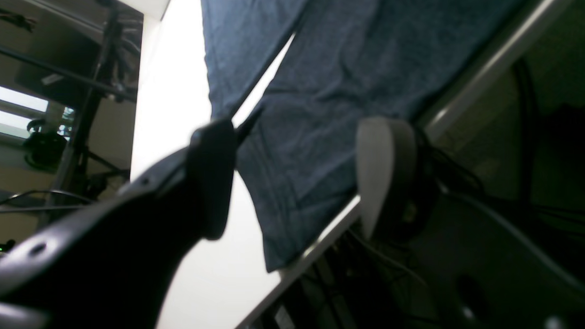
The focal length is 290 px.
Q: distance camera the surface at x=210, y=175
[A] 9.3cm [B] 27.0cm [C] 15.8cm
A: A
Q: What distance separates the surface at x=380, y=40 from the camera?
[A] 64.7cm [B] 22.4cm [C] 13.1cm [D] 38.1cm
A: C
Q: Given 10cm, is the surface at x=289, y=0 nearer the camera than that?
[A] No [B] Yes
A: A
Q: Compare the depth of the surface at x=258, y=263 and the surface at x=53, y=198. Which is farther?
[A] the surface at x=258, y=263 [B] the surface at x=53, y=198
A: B
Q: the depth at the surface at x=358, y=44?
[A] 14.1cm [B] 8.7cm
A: A
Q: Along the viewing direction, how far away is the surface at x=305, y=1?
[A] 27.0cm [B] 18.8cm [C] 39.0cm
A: B
